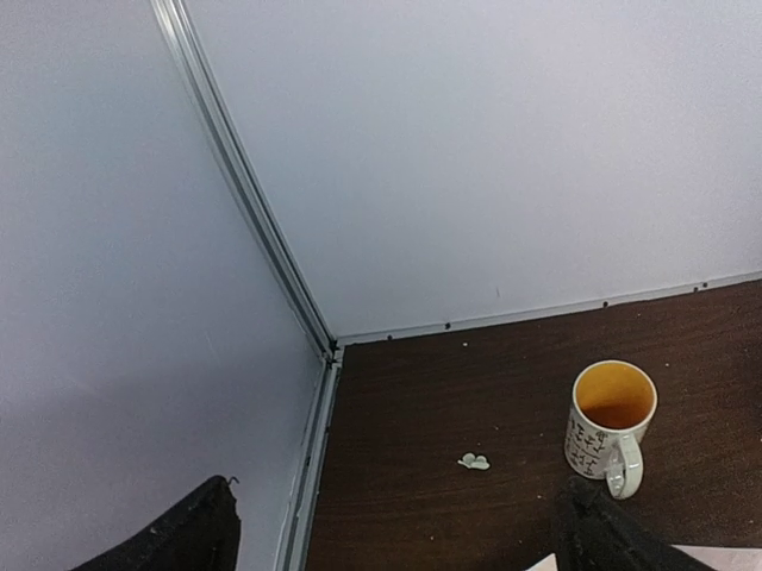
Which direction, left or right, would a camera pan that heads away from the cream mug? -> left
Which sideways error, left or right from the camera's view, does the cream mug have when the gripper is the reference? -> right
